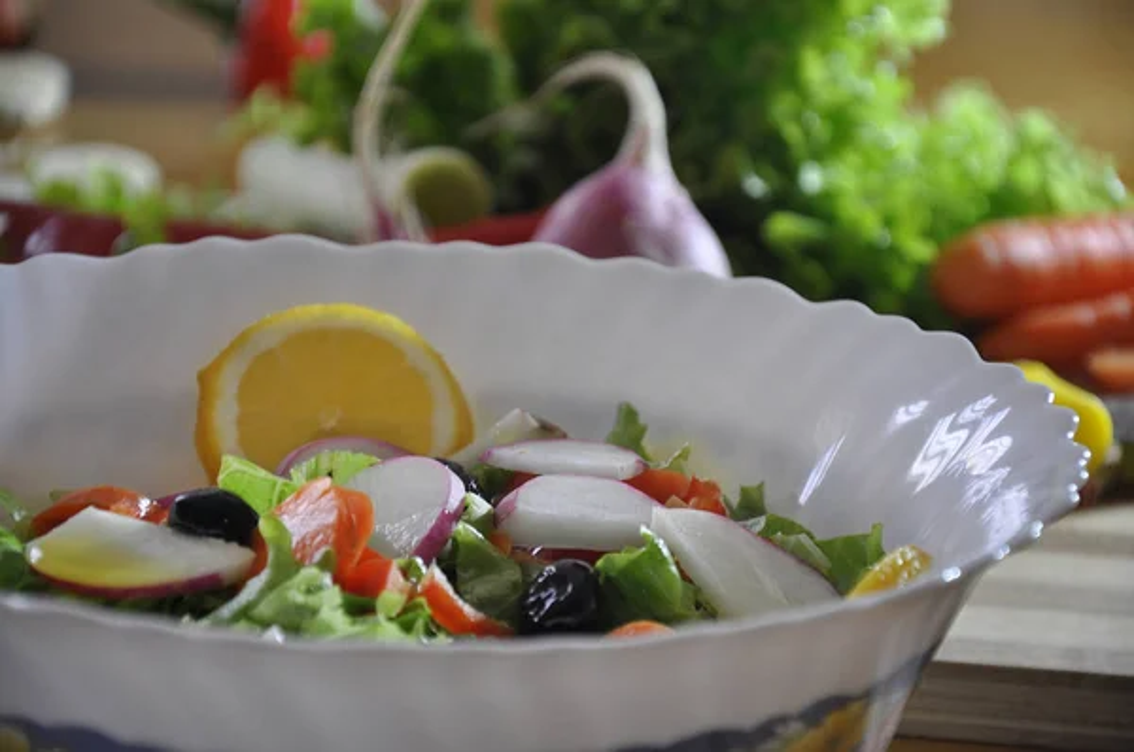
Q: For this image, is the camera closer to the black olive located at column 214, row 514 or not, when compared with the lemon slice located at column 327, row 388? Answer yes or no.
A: Yes.
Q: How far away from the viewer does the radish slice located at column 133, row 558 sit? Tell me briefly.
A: It's about 44.6 cm away.
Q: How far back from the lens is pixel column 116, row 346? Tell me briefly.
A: Pixel column 116, row 346 sits about 55.0 cm away.
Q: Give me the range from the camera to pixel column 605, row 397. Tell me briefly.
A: It's about 56.4 cm away.
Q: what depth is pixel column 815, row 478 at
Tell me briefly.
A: Pixel column 815, row 478 sits about 52.5 cm away.
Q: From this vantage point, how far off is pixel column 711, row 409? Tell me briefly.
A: Estimated at 55.0 cm.
